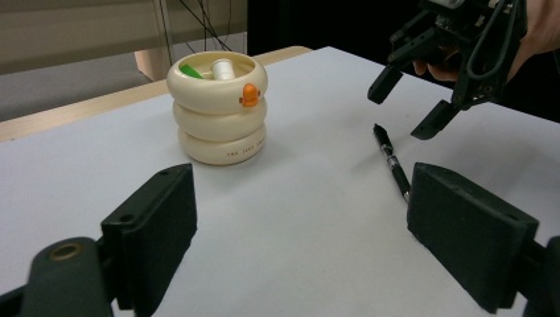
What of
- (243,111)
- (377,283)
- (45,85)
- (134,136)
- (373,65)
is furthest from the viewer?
(45,85)

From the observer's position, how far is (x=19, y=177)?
288 mm

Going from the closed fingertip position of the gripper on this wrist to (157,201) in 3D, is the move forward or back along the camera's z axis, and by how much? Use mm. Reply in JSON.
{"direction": "back", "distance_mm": 38}

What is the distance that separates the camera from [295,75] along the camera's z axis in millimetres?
536

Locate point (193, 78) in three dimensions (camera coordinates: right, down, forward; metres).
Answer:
(-0.080, -0.074, 0.265)

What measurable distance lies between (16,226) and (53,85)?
7.112 feet

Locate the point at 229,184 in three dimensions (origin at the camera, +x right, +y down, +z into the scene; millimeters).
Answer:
(-53, 27, 300)

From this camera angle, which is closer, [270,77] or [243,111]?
[243,111]

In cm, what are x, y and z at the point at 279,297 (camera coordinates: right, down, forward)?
(-0.1, 10.2, 21.0)

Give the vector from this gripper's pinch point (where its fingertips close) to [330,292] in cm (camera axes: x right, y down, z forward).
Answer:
(2.9, 9.3, 10.2)

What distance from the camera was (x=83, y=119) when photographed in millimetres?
379

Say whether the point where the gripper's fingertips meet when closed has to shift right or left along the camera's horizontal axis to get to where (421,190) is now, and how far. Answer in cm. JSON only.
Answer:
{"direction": "right", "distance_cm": 3.5}

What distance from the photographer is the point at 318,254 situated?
24.0 centimetres

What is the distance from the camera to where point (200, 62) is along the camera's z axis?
31.8 cm

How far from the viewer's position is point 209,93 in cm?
26.0

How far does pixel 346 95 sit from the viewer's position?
483 millimetres

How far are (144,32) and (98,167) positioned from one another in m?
1.559

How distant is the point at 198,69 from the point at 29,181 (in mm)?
205

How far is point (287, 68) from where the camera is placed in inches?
22.26

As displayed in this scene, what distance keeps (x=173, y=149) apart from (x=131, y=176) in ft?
0.187

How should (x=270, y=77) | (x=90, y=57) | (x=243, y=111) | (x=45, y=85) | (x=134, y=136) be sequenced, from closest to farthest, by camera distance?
(x=243, y=111), (x=134, y=136), (x=270, y=77), (x=90, y=57), (x=45, y=85)

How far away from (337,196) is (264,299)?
12.9cm

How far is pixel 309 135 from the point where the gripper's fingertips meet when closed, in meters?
0.273

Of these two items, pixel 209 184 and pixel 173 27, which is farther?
pixel 173 27

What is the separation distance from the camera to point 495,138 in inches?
15.97

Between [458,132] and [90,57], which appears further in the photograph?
[90,57]

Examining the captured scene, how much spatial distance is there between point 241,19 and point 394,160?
1.667 metres
